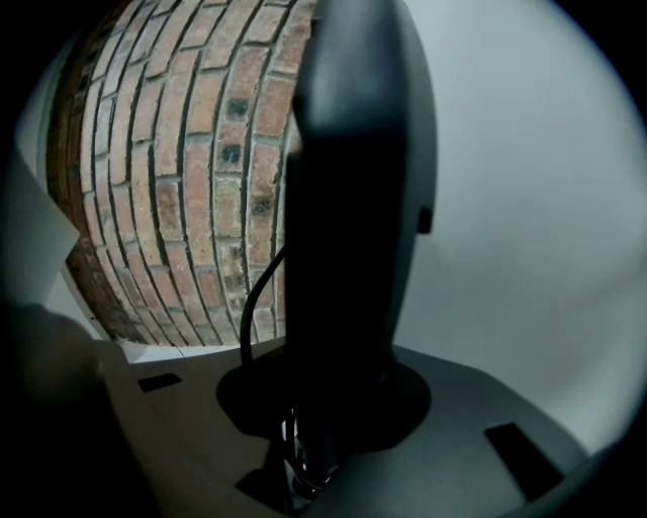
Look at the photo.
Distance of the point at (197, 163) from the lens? 0.175 m
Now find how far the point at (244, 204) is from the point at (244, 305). 0.229 m
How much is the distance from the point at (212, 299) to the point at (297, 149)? 0.355 m
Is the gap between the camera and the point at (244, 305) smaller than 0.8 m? Yes
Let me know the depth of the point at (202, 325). 0.314 m
